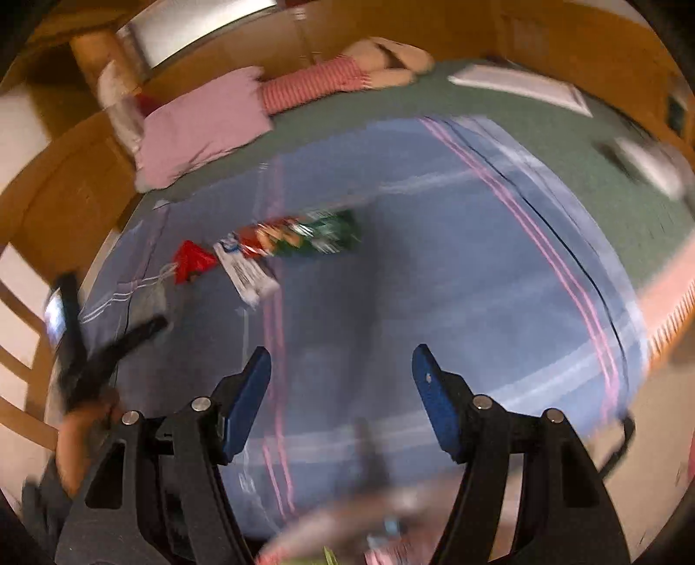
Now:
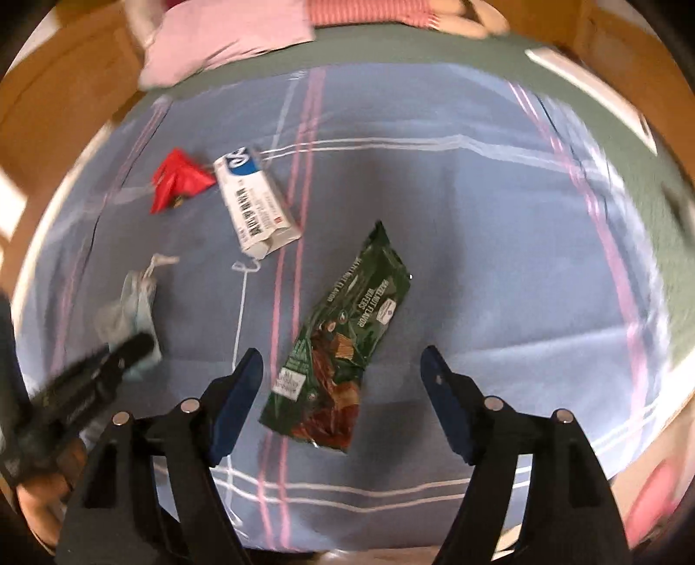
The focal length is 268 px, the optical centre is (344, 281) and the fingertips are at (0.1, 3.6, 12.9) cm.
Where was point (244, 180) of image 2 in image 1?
[235, 256]
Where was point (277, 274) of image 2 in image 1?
[269, 313]
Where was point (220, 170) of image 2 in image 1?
[218, 251]
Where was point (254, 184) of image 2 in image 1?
[242, 257]
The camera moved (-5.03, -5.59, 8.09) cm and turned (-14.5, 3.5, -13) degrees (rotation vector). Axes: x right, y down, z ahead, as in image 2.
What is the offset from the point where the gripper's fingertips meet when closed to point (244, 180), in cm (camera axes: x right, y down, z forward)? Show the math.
Same point in image 1: (235, 256)
Lens distortion: too large to triangulate
Depth ≈ 21.6 cm
Right of the camera ≈ -9.0 cm
Down from the camera ≈ -9.1 cm
Offset = (right, down, depth) - fingertips = (-9.0, -9.1, 21.6) - (0.1, 3.6, 12.9) = (-9.1, -12.7, 8.7) cm
Between the fingers? no
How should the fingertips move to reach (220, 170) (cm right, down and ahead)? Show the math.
Same point in image 1: (218, 251)
Lens distortion: too large to triangulate
Depth ≈ 22.9 cm
Right of the camera ≈ -12.3 cm
Down from the camera ≈ -11.0 cm
Offset = (right, down, depth) - fingertips = (-12.3, -11.0, 22.9) - (0.1, 3.6, 12.9) = (-12.4, -14.6, 10.0) cm
Between the fingers? no
